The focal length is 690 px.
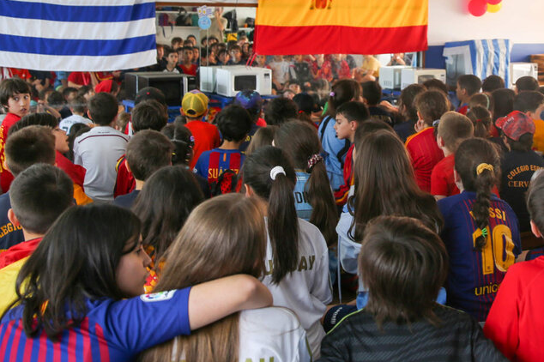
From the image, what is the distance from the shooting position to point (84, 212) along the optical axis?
166cm

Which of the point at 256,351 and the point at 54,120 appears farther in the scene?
the point at 54,120

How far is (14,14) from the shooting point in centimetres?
711

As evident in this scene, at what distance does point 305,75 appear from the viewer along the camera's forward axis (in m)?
9.30

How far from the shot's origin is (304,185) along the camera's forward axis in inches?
130

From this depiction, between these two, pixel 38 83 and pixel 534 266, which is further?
pixel 38 83

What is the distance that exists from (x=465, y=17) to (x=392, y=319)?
925 cm

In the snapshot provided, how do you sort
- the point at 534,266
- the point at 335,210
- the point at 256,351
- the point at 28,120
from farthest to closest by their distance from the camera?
1. the point at 28,120
2. the point at 335,210
3. the point at 534,266
4. the point at 256,351

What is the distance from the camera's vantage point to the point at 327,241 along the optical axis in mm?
3171

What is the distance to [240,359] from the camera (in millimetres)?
1634

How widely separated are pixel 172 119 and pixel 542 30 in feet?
22.6

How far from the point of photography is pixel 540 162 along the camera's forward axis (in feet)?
12.3

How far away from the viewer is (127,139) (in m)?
4.38

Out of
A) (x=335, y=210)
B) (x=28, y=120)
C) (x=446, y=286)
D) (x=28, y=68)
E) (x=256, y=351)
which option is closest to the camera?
(x=256, y=351)

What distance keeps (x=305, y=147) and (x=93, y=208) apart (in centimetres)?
179

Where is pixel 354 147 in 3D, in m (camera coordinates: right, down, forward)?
(0.43, -0.18, 3.58)

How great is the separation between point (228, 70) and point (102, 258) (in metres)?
6.08

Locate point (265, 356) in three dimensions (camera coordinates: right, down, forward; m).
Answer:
(-0.01, 0.41, 1.65)

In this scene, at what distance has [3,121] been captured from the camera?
5.03 meters

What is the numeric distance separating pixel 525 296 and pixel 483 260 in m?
0.72

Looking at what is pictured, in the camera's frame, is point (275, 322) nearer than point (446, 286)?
Yes

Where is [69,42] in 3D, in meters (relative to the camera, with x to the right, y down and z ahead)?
(-2.16, -1.48, 7.47)

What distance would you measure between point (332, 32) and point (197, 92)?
12.6 feet
